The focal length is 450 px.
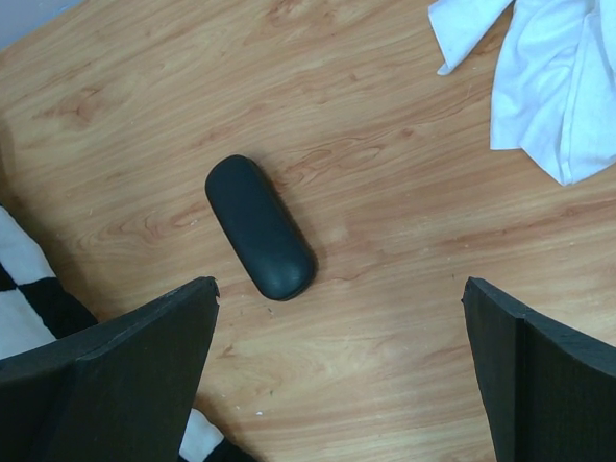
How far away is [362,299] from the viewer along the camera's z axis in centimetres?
42.4

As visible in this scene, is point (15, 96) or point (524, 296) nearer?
point (524, 296)

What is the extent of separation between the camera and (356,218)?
17.07 inches

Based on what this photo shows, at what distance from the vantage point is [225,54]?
0.523m

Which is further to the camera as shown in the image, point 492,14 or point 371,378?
point 371,378

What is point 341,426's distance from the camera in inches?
16.63

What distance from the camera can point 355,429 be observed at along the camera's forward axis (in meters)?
0.416

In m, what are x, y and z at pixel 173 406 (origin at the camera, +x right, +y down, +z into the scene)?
(-0.034, 0.045, 0.119)

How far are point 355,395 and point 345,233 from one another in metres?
0.154

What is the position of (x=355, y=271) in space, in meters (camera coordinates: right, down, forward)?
(0.047, 0.039, 0.430)

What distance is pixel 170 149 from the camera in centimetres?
54.9

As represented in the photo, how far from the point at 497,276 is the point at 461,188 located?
0.084 meters

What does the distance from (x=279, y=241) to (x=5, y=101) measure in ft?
1.741

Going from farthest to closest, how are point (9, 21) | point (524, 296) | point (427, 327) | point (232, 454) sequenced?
point (9, 21) → point (232, 454) → point (427, 327) → point (524, 296)

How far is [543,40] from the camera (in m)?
0.333

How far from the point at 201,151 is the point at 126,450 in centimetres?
45.9

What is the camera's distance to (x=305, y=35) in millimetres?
478

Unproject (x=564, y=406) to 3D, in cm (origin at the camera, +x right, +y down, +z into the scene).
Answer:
(4.5, 3.1, 7.4)

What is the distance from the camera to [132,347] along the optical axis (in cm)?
9.8

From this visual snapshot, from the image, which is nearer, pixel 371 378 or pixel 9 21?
pixel 371 378

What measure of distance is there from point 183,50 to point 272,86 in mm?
139

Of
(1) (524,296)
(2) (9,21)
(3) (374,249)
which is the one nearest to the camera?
(1) (524,296)

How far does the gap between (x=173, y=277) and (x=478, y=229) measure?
341 millimetres
